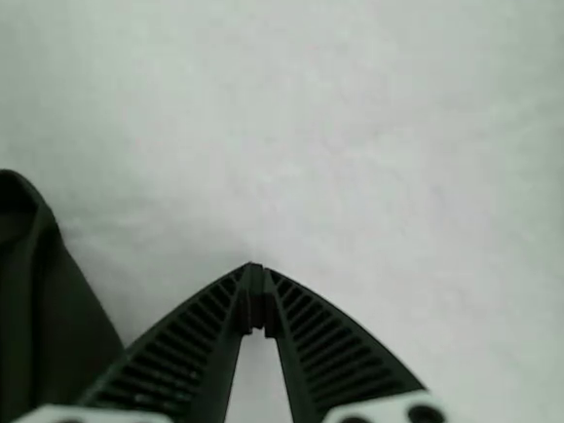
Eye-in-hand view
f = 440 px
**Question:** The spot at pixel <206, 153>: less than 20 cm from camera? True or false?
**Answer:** True.

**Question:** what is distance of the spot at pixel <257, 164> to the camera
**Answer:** ~14.2 cm.

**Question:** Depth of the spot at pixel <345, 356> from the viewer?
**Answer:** ~8.9 cm.

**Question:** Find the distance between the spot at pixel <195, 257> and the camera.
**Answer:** ~14.9 cm.

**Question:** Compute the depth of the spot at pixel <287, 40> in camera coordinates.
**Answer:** ~13.6 cm.

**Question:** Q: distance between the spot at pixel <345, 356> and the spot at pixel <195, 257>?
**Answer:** ~7.4 cm.

